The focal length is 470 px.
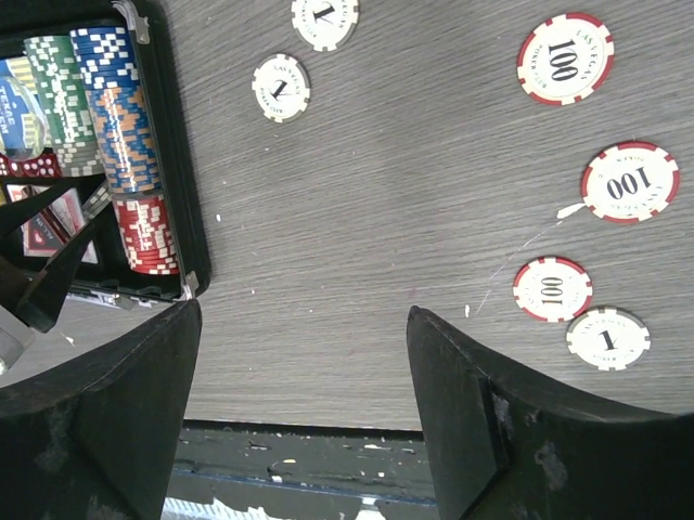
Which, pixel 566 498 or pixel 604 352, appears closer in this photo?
pixel 566 498

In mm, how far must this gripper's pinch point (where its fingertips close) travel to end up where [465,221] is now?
158

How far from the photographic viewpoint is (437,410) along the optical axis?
4.42 inches

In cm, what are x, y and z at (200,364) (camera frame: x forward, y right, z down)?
(41.7, -13.5, 9.5)

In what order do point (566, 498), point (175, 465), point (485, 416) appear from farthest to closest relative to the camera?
point (175, 465) > point (485, 416) > point (566, 498)

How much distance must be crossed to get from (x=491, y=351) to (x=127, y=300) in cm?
36.3

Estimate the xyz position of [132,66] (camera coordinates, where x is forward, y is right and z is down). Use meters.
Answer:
(0.282, -0.134, -0.121)

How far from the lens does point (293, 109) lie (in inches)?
11.22

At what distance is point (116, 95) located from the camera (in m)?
0.28

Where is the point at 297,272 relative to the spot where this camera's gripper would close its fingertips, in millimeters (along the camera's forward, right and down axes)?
(188, -21, -8)

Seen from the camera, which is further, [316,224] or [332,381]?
[332,381]

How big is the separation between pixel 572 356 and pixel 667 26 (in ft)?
0.57

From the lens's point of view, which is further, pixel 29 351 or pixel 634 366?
pixel 29 351

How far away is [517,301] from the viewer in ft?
0.93

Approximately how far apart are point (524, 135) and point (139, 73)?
0.23 metres

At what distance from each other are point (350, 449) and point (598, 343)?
210mm

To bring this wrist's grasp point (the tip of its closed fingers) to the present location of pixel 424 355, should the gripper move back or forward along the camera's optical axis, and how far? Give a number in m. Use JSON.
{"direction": "back", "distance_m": 0.024}

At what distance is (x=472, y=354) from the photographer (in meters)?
0.10

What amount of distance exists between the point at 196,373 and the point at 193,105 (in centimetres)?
24.2

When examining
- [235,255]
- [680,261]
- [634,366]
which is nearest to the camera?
[680,261]

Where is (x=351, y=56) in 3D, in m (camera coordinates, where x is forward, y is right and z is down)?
(0.263, 0.002, -0.114)

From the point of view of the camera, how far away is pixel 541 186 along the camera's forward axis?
255 mm

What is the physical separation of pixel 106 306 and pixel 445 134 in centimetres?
34.7

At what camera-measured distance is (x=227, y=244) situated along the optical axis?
35.0cm

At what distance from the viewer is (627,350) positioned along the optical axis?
0.27 meters

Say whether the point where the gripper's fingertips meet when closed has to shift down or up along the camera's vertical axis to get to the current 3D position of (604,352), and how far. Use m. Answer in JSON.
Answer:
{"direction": "down", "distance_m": 0.035}

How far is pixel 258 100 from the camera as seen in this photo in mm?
291
